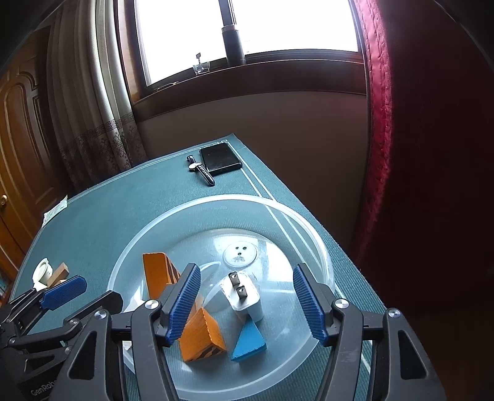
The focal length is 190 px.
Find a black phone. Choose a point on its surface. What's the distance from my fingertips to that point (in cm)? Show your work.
Where the fingertips would meet: pixel (249, 269), depth ≈ 12.9 cm
Black phone: pixel (220, 159), depth ≈ 40.0 cm
Ahead = object depth - fingertip depth = 40.0 - 12.9 = 27.1 cm
Right of the fingertips ≈ -6.2 cm
Down from the fingertips ≈ -16.4 cm
Total distance = √(ahead² + right² + down²) = √(27.1² + (-6.2)² + (-16.4)²) = 32.3 cm
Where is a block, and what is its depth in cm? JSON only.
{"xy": [251, 343], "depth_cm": 11.1}
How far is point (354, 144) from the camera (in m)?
0.545
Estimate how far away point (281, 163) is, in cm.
69.2
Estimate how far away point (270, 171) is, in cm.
34.6
